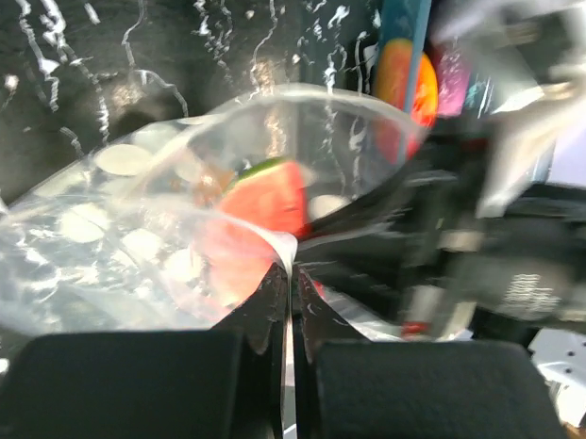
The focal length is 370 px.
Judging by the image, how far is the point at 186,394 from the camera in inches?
1.23

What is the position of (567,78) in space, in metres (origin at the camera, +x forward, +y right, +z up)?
(0.104, 0.079, 0.040)

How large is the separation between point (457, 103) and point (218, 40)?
9.00 inches

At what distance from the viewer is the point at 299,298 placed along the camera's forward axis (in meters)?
0.107

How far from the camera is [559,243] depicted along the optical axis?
0.458 ft

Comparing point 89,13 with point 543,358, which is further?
point 543,358

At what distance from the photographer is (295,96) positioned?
0.305 m

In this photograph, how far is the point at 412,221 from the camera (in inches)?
6.04

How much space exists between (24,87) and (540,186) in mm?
271

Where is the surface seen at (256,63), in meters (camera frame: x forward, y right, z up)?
(0.277, -0.028, 0.117)

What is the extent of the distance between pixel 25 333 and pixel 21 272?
0.047m

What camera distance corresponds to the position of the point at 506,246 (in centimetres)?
14.4

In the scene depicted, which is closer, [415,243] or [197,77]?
[415,243]

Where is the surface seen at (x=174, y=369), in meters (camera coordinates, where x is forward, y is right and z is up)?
(0.033, -0.011, -0.013)

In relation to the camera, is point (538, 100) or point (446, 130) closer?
point (538, 100)

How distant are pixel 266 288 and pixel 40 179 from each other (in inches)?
7.60

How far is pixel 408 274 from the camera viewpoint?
0.167 metres

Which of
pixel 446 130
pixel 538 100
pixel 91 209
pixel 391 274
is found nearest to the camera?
pixel 538 100

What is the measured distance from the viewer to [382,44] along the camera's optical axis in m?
0.313

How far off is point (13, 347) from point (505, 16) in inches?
12.97

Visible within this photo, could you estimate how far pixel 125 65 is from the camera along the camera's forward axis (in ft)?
0.760

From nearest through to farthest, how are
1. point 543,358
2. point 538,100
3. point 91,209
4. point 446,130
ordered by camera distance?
1. point 538,100
2. point 446,130
3. point 91,209
4. point 543,358

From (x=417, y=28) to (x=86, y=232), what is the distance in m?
0.274
